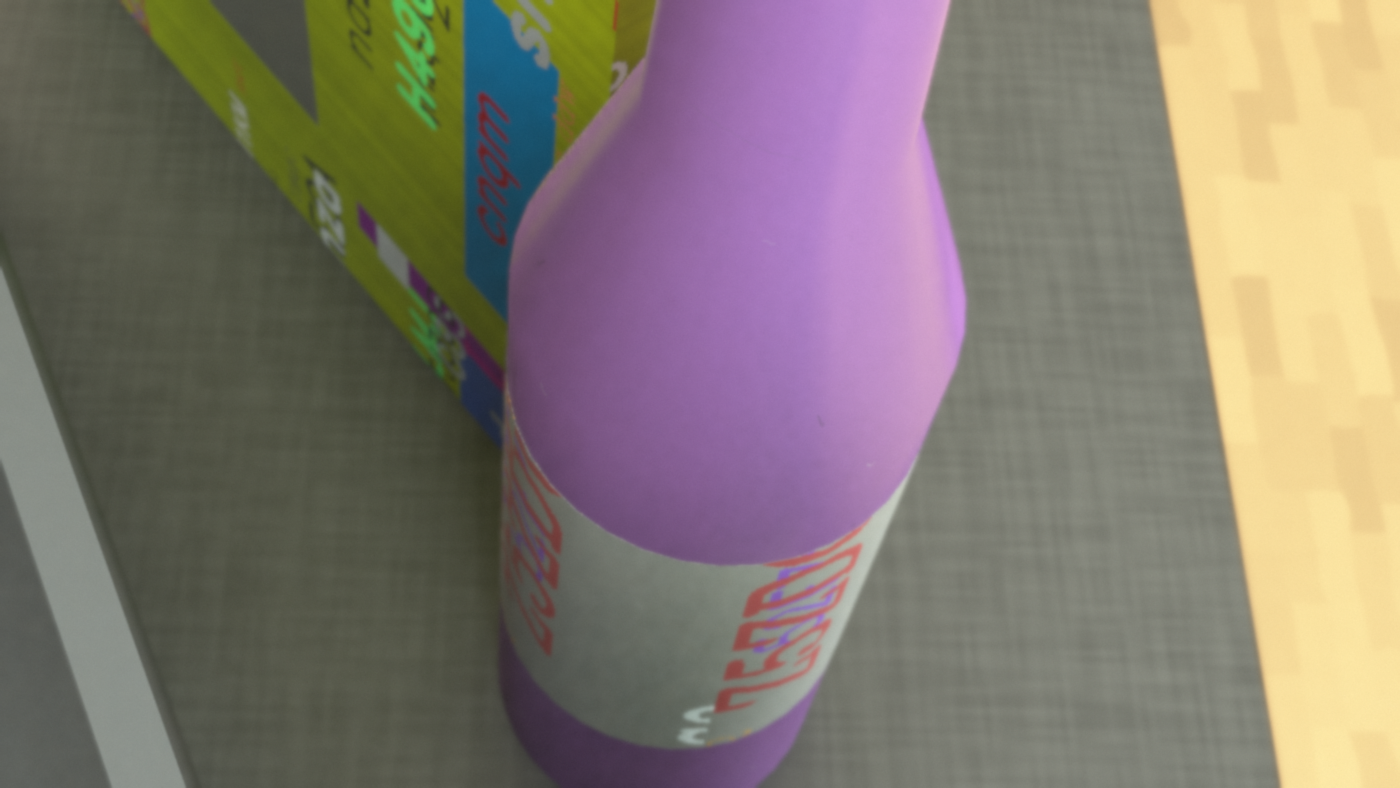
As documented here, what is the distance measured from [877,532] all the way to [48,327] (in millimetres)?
199

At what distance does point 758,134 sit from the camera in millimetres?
206

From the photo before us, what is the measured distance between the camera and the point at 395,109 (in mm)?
339

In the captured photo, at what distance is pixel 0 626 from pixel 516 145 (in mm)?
144

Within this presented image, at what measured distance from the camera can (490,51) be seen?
29.4 cm

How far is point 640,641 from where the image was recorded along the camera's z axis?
0.29m

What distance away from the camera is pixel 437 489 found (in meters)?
0.39

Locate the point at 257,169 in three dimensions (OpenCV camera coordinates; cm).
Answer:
(-9.5, -4.8, 42.5)

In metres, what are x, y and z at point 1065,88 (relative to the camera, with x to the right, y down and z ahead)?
(0.084, -0.070, 0.458)

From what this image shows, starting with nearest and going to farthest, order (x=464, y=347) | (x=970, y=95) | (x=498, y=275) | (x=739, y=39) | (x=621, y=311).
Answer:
(x=739, y=39) → (x=621, y=311) → (x=498, y=275) → (x=464, y=347) → (x=970, y=95)

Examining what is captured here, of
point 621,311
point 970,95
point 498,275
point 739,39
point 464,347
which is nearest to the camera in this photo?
point 739,39

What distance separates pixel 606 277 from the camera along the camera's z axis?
23.4 centimetres

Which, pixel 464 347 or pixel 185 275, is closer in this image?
pixel 464 347

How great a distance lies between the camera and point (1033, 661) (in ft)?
1.27

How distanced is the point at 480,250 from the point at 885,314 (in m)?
0.13

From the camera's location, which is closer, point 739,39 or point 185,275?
point 739,39

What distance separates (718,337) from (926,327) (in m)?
0.03

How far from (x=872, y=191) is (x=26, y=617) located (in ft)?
0.71

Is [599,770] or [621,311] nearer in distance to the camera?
[621,311]

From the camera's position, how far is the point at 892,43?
0.644 feet

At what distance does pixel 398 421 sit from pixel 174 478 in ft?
0.15

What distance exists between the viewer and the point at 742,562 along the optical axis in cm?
26.5

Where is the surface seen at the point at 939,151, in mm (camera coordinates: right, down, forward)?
(54, -54, 445)
